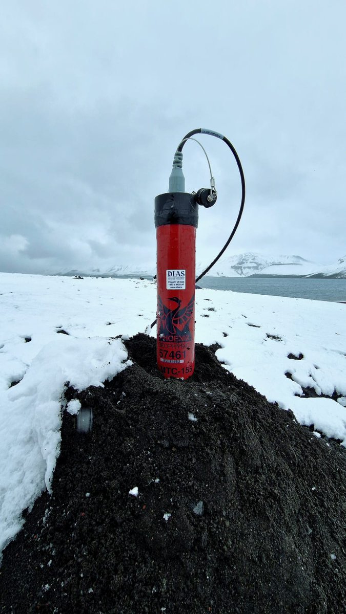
[request] gripper aperture needed for the red cylindrical magnetometer?
[1] 1.3 inches [2] 7.2 inches [3] 2.3 inches [4] 4.1 inches
[reply] [3]
[request] Check the length of the grey connector.
[1] 2.4 inches [2] 1.2 inches
[reply] [1]
[request] What distance separates the red cylindrical magnetometer from the camera?
[1] 28.0 inches [2] 18.3 inches
[reply] [2]
